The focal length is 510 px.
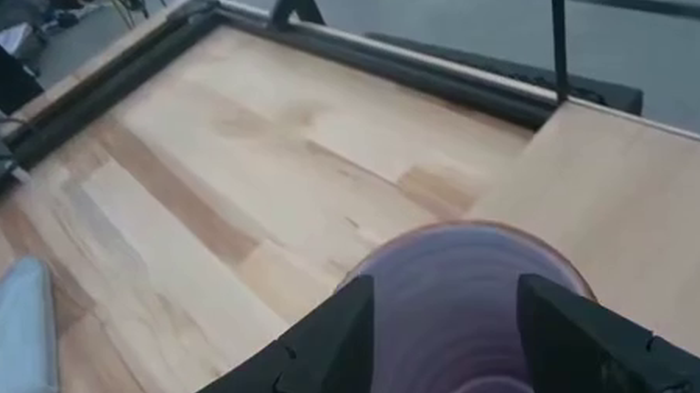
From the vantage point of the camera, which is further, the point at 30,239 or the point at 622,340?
the point at 30,239

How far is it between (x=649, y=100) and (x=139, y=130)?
1.46 meters

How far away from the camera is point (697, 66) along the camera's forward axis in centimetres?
148.3

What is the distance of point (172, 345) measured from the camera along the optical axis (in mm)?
377

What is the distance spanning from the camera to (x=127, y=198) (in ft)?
1.72

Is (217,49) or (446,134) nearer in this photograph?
(446,134)

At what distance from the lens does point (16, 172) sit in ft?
2.02

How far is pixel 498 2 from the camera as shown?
82.80 inches

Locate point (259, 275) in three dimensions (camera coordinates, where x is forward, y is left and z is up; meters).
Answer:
(0.390, 0.067, -0.060)

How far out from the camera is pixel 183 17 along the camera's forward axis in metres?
0.74

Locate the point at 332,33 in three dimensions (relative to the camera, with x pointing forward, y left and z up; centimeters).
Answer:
(57.3, 1.8, 18.2)

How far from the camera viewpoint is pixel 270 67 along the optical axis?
589 mm

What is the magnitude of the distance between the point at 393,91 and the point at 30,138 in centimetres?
47.1

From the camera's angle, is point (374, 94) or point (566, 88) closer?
point (566, 88)

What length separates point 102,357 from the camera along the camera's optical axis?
395 mm

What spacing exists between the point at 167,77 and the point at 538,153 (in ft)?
1.71

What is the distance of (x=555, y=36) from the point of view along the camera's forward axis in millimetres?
290

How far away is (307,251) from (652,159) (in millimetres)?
241

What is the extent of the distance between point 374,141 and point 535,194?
0.603 ft

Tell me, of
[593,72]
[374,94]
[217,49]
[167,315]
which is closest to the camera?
[167,315]

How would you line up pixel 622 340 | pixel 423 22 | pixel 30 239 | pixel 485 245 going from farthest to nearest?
pixel 423 22, pixel 30 239, pixel 485 245, pixel 622 340

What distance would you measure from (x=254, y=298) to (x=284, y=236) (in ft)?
0.18

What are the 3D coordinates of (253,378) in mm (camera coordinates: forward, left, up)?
(64, 12, -23)
